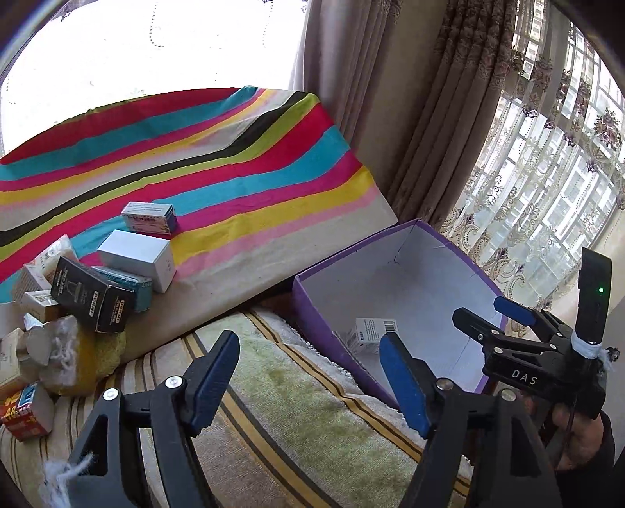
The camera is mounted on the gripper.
Relative to the camera, the white box @ (136, 256) sits at a depth of 18.3 cm.
The actual distance between the white box @ (136, 256) and the spot at pixel (454, 245) is close to 47.5 cm.
The teal box @ (132, 285) lies at a distance from the blue-and-pink carton @ (150, 220) of about 11.1 cm.
Comparing the spot at pixel (387, 223) and the blue-and-pink carton @ (150, 220), the more distant object is the spot at pixel (387, 223).
